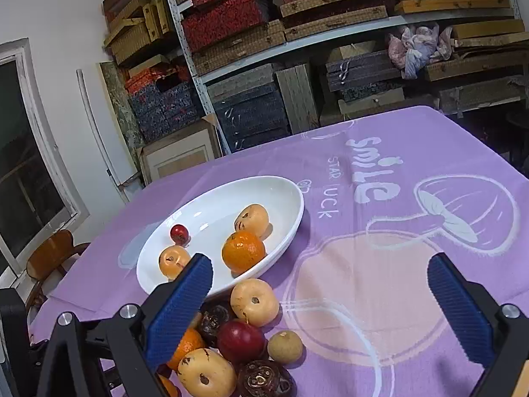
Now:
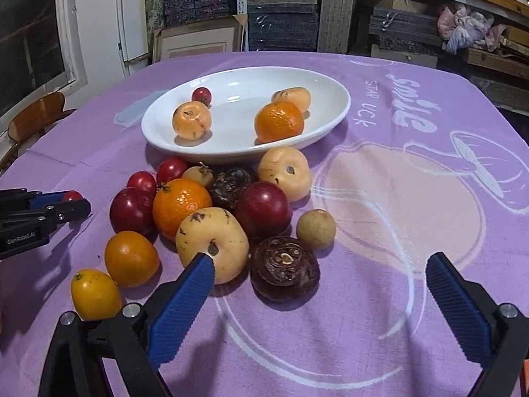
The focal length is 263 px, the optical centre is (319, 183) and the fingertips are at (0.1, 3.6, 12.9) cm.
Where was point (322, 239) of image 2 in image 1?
[289, 357]
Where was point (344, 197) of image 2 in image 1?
[311, 307]
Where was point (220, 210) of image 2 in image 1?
[202, 351]
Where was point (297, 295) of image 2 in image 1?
out of view
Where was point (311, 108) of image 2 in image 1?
[272, 220]
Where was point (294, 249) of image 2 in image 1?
[265, 370]
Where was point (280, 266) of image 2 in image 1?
[256, 386]
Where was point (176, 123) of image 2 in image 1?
[163, 269]
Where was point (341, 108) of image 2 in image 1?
[296, 213]
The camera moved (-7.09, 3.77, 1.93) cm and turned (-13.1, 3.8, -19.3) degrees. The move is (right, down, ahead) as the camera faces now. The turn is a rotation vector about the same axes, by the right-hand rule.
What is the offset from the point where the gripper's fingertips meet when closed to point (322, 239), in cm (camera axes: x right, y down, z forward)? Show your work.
Match in image 1: (289, 357)
Lens distortion: too large to triangulate
Depth by eye ≈ 16.6 cm
Right of the camera = (x - centre x) · depth / focal length = (322 - 319) · 16.6 / 263 = 0.2 cm
Down from the camera = (y - centre y) · depth / focal length = (239 - 183) · 16.6 / 263 = 3.5 cm
Offset = (right, down, depth) - fingertips = (0.2, 3.5, 16.6) - (0.1, 3.6, 12.9) = (0.1, -0.1, 3.7) cm
Between the fingers? no
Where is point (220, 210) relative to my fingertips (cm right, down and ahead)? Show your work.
Match in image 1: (202, 351)
Lens distortion: too large to triangulate
Depth by eye ≈ 14.9 cm
Right of the camera ≈ -5.9 cm
Down from the camera ≈ 1.6 cm
Offset = (right, down, depth) - fingertips = (-5.9, 1.6, 14.9) - (0.1, 3.6, 12.9) = (-6.0, -2.0, 2.0) cm
Between the fingers? no
